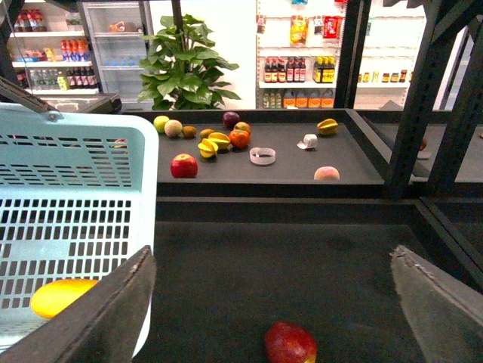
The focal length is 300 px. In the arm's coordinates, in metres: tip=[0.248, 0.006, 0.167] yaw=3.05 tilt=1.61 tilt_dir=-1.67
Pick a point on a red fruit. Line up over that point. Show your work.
Red fruit: at (290, 344)
Going straight down, the gripper lands: below the image
Offset right in the image ≈ 0.059 m
Offset up in the image ≈ 0.221 m
Image right, in the arm's axes = (cos(yaw), sin(yaw)) = (cos(3.05), sin(3.05)) = (-0.996, 0.091)
Image up, in the arm's axes = (-sin(yaw), cos(yaw)) = (-0.091, -0.996)
Move = offset right * image right + offset up * image up = 0.059 * (-0.996, 0.091) + 0.221 * (-0.091, -0.996) = (-0.079, -0.215) m
Target = tip + move = (0.248, 0.006) + (-0.079, -0.215) = (0.169, -0.209) m
Distance to move = sqrt((-0.079)^2 + (-0.215)^2) = 0.229 m
Already lined up (within 0.02 m)? 0.229 >= 0.02, so no
